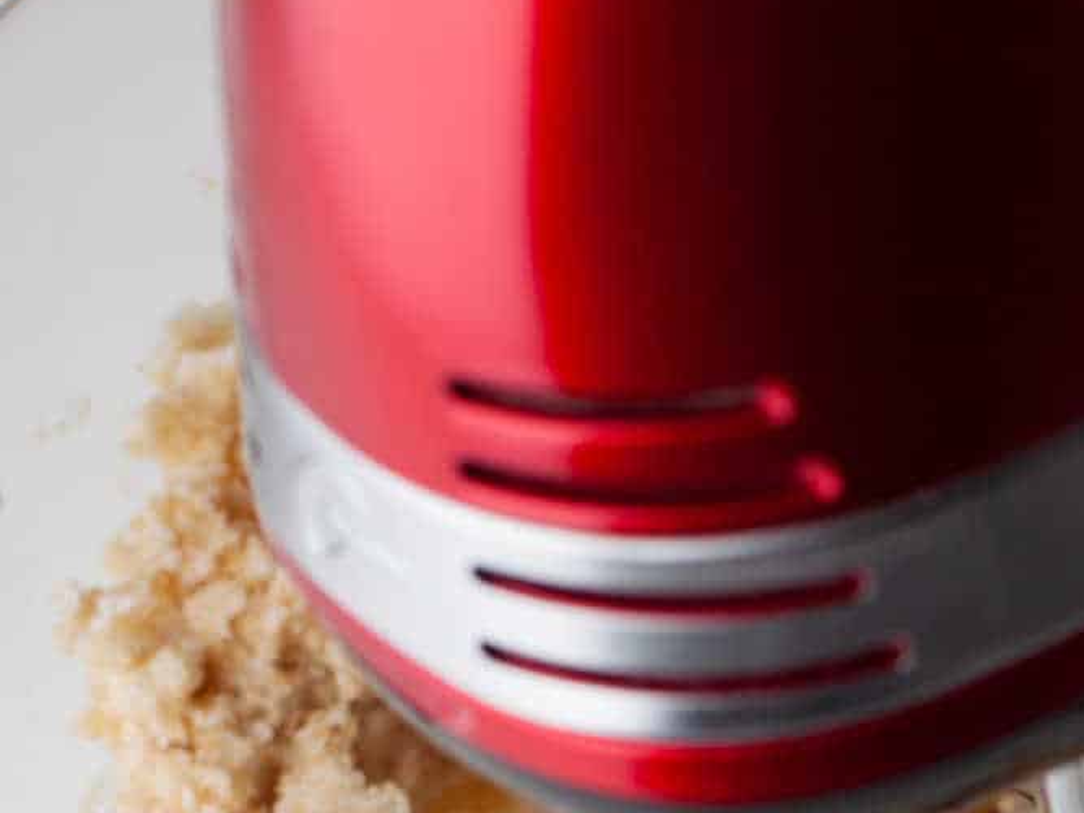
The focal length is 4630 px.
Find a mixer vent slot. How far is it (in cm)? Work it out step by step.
Location: (717, 680)
Opposite edges: (483, 656), (904, 665)
Apparent size = sqrt((904 - 483)^2 + (665 - 656)^2) = 421 px
True size: about 3.9 cm
Distance = focal length * true size / apparent size = 4630 * 3.9 / 421 = 42.9 cm
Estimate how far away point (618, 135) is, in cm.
40.5
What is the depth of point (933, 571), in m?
0.423
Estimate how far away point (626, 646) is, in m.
0.428
